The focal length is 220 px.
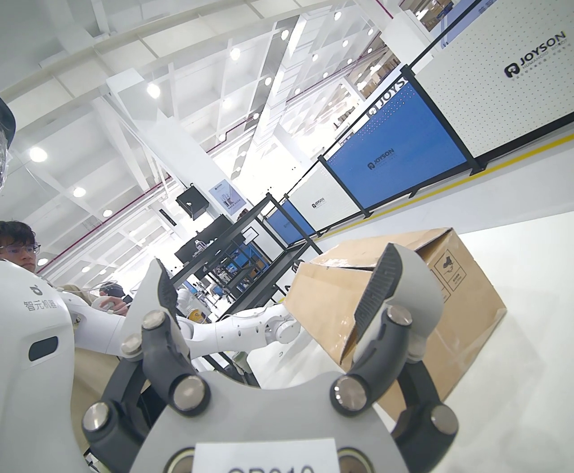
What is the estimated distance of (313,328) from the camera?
1.116 ft

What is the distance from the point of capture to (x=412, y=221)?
6.818ft

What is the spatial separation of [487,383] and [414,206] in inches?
97.26

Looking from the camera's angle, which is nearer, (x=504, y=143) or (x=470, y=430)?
(x=470, y=430)

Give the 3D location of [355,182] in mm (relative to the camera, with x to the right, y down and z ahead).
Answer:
(1141, -876, 3059)

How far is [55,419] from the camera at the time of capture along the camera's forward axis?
276 millimetres

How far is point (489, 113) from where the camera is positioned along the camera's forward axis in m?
1.598

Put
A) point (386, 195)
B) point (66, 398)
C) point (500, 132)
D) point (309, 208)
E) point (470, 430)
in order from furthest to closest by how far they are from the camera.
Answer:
1. point (309, 208)
2. point (386, 195)
3. point (500, 132)
4. point (66, 398)
5. point (470, 430)

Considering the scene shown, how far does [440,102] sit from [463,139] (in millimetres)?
413

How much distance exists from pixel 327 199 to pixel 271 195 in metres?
2.726

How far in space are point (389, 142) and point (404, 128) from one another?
228 millimetres

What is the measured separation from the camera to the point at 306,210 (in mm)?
4356

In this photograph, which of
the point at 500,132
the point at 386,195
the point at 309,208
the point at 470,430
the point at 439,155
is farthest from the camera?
the point at 309,208

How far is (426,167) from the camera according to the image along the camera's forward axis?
2260mm

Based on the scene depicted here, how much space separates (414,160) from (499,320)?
255.5 cm

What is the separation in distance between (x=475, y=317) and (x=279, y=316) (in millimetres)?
439

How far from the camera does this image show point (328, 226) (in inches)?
165.06

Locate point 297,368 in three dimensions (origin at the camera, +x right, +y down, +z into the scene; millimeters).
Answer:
(58, 330, 581)

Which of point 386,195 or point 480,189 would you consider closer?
point 480,189

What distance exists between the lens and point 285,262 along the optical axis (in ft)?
4.176

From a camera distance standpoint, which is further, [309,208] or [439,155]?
[309,208]

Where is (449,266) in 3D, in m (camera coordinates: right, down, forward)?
(0.232, 0.029, 0.280)

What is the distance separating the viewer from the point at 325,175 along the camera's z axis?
3.368 m
